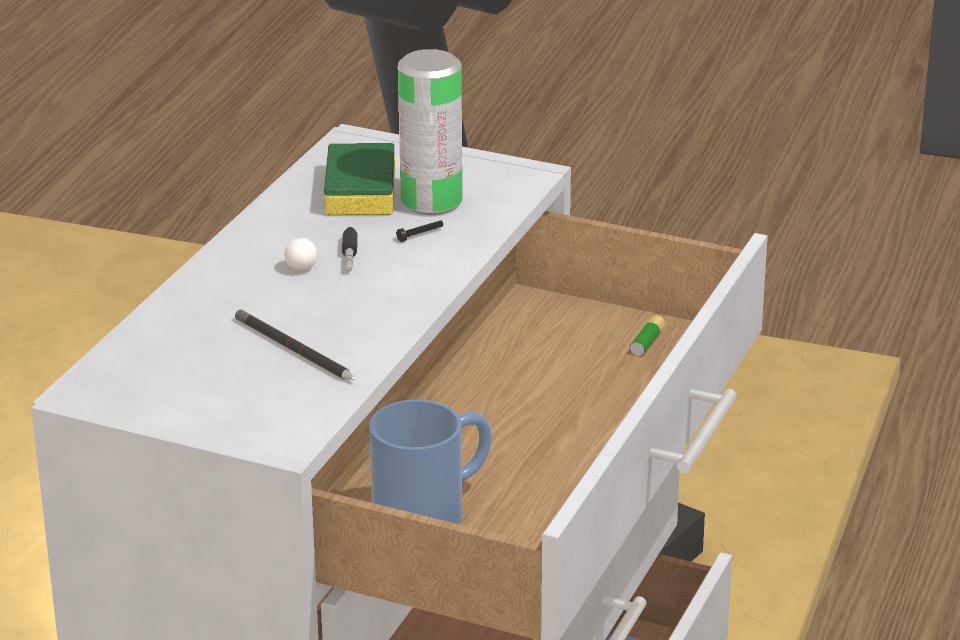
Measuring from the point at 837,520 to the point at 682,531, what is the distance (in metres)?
0.195

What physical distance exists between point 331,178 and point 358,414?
33.0 cm

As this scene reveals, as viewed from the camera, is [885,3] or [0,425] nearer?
[0,425]

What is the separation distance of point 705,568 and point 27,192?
8.931ft

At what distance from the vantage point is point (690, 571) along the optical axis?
2308 mm

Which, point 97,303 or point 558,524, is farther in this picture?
point 97,303

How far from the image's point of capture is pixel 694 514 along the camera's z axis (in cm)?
245.6

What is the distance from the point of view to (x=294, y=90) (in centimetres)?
514.8

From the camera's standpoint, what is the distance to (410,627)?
2.166 metres

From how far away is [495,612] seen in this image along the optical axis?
179.2 cm

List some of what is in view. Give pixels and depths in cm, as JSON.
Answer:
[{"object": "ball", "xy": [300, 254], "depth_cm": 201.2}, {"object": "mug", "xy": [423, 457], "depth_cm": 185.1}]

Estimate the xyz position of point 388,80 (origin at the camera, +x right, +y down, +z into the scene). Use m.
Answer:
(-0.094, -0.246, 2.538)

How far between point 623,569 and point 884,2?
141.08 inches

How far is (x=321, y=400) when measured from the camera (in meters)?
1.857

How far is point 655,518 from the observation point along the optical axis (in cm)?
222.6

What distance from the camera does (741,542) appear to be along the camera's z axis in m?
2.500

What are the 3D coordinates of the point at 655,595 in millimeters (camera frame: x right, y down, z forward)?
(166, 260, 2338)

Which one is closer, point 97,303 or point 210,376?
point 210,376
